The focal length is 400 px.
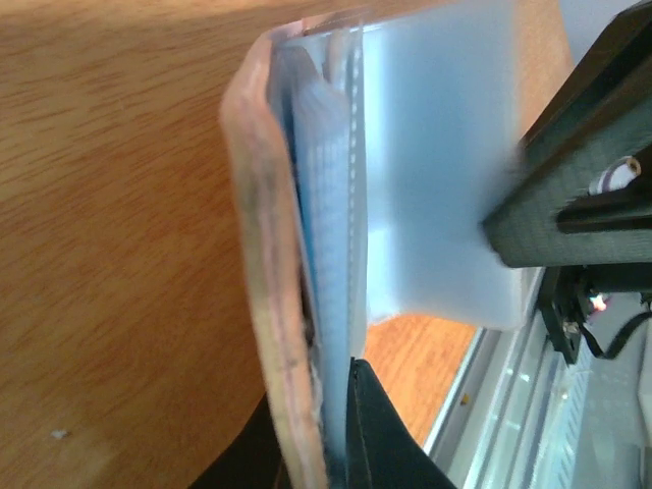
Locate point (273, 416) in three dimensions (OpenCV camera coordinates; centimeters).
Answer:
(-0.8, 2.9, 6.7)

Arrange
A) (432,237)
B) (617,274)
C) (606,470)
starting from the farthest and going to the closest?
(606,470)
(617,274)
(432,237)

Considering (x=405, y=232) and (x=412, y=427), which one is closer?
(x=405, y=232)

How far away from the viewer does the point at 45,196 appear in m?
0.085

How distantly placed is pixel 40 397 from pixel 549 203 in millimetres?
124

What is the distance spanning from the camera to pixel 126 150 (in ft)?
0.321

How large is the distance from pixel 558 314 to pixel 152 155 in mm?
298

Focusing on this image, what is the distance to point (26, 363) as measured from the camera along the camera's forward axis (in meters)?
0.079

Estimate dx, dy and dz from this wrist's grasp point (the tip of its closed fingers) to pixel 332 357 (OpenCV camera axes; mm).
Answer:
(1, -13, -25)

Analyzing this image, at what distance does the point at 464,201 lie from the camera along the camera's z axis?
0.124 metres

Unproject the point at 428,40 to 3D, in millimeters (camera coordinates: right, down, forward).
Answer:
(29, -55, 108)

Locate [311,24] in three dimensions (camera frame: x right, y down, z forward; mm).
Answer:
(-4, -82, 150)

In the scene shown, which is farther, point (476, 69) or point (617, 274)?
point (617, 274)

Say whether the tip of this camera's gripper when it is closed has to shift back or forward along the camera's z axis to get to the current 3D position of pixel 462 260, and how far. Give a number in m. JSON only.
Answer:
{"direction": "forward", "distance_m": 0.038}

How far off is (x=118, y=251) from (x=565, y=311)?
0.316 meters

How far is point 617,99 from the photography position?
9.2 cm

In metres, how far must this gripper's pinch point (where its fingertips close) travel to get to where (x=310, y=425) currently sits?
0.029

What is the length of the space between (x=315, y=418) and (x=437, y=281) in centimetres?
8.4

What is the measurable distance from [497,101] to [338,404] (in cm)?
9.3

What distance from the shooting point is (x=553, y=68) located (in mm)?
413

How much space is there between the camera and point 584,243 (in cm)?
10.3

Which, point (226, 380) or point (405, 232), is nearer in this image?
point (226, 380)

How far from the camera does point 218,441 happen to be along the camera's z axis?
0.105 metres

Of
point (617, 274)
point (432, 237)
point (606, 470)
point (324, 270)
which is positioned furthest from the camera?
point (606, 470)

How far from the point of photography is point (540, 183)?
0.328ft

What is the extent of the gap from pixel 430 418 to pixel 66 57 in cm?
18.5

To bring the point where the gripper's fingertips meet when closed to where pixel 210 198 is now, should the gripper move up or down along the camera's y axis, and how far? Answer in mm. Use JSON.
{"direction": "up", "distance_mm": 46}
